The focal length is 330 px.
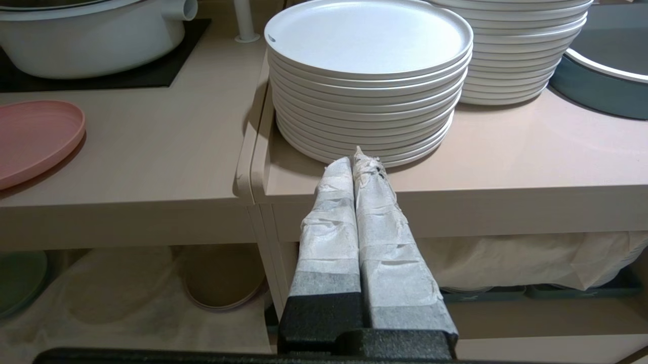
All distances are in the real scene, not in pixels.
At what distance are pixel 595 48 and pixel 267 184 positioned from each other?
1.927 ft

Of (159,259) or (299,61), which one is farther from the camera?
(159,259)

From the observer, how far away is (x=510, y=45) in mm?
412

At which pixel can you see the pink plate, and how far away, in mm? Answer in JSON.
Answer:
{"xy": [30, 136], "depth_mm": 453}

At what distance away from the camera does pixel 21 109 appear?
476 mm

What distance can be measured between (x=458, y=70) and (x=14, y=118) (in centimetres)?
61.1

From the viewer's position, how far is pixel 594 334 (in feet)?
2.340

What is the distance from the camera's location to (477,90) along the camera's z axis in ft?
1.508

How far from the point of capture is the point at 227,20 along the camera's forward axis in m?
0.771

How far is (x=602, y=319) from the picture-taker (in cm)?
73.8

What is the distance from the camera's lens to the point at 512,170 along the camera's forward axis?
38.7 centimetres

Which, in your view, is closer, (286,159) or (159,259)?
(286,159)

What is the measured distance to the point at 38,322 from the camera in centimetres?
70.9

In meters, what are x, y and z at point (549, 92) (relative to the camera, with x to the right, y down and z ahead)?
(0.349, -0.142, 0.504)

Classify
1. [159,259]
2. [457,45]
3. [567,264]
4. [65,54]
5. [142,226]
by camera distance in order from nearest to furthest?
[457,45]
[142,226]
[65,54]
[567,264]
[159,259]

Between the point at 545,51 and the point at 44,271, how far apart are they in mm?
1092

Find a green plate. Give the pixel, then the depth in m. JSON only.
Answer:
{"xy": [15, 278], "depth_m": 0.769}

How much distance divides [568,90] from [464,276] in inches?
15.62

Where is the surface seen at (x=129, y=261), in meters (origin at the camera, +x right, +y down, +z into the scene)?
(-0.487, 0.192, 0.800)

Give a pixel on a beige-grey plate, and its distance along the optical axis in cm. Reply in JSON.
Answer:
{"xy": [223, 278], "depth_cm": 74.0}
